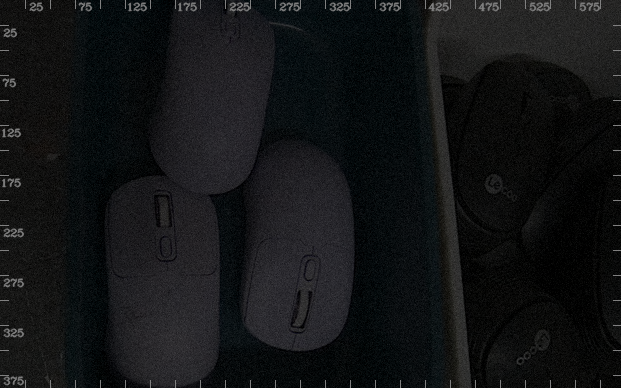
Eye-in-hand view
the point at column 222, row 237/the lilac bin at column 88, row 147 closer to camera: The lilac bin at column 88, row 147
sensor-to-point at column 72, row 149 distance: 18.7 centimeters
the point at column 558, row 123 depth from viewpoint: 33.1 centimeters
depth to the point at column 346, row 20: 29.7 centimeters
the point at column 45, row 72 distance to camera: 25.5 centimeters
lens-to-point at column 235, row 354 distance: 25.5 centimeters
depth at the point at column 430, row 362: 22.9 centimeters
